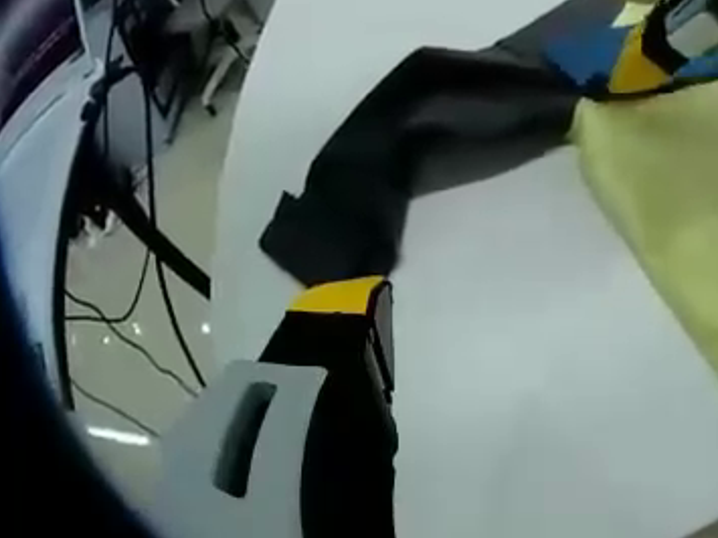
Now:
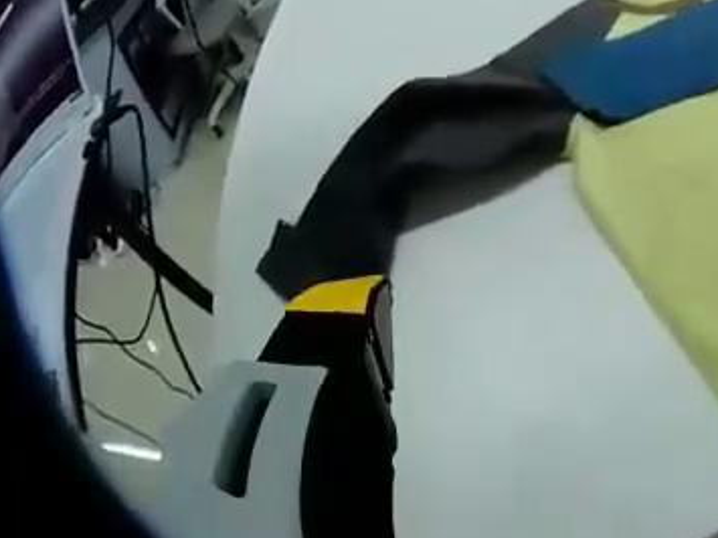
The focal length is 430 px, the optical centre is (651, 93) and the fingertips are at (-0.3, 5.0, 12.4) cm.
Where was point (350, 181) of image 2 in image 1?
[355, 149]
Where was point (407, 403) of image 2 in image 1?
[409, 382]
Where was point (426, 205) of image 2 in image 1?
[433, 174]
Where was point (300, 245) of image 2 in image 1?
[305, 215]
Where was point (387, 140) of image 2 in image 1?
[395, 107]
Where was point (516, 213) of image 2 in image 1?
[521, 190]
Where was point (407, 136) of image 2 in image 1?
[415, 105]
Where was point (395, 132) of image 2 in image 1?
[403, 100]
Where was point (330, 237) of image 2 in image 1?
[335, 203]
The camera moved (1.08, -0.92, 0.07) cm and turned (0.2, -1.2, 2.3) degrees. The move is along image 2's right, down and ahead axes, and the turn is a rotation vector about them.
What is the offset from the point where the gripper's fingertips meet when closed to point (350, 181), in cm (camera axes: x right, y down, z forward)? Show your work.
Match in image 1: (355, 149)
Lens distortion: too large to triangulate
Depth ~ 23.7 cm
Right of the camera ~ -20.5 cm
Down from the camera ~ 6.0 cm
From the fingertips = (right, down, depth) - fingertips = (-20.5, 6.0, 23.7) - (-0.3, 5.0, 12.4) = (-20.2, 1.0, 11.3) cm
Would closing now pinch that exact spot? no
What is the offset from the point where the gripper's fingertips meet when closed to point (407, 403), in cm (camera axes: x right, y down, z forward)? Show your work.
Match in image 1: (409, 382)
Lens distortion: too large to triangulate
Depth ~ 15.2 cm
Right of the camera ~ -12.7 cm
Down from the camera ~ 16.2 cm
From the fingertips = (right, down, depth) - fingertips = (-12.7, 16.2, 15.2) - (-0.3, 5.0, 12.4) = (-12.4, 11.2, 2.8) cm
Would closing now pinch that exact spot? no
